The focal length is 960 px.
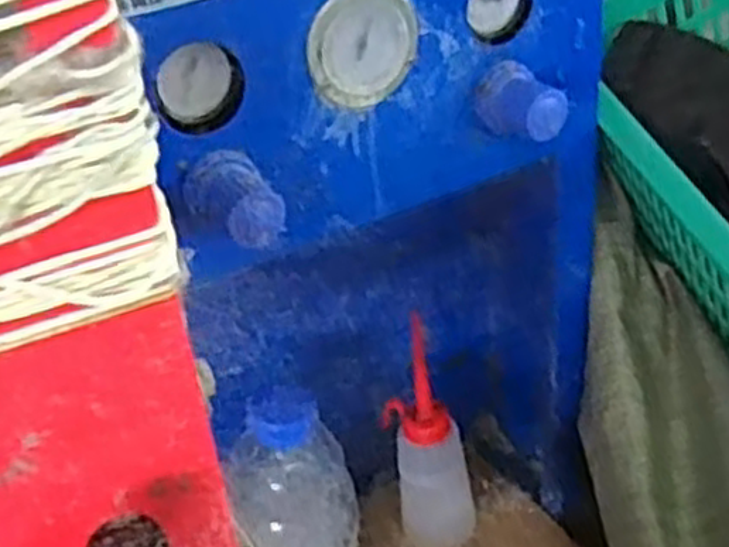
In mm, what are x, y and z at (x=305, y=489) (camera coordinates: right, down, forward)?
(-35, 130, 580)

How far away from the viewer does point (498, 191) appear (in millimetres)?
667

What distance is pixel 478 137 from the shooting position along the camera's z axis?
1.660 feet

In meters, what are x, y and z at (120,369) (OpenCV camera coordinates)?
(-0.057, 0.022, 0.227)

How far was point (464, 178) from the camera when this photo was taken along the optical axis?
1.684 feet

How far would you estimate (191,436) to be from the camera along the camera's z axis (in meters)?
0.25

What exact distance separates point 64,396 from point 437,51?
11.94 inches

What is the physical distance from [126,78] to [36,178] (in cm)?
2.7

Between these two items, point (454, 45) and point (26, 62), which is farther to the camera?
point (454, 45)

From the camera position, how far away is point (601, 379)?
583 millimetres

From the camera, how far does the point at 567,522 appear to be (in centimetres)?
69.2

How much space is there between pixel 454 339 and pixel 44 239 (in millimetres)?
545

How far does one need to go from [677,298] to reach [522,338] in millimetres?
140

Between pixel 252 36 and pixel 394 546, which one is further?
pixel 394 546

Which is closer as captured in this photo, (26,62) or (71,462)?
(26,62)

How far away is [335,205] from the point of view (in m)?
0.48

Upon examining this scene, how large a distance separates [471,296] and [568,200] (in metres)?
0.16

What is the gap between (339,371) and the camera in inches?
26.69

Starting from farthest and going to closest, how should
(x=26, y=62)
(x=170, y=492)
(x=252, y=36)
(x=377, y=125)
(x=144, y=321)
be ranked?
(x=377, y=125) > (x=252, y=36) > (x=170, y=492) > (x=144, y=321) > (x=26, y=62)

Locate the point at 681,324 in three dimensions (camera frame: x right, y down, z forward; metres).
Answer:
(0.204, 0.033, 0.615)

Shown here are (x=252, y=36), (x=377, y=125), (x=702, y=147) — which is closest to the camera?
(x=252, y=36)

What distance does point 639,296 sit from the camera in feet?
2.02

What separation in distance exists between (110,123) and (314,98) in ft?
0.85
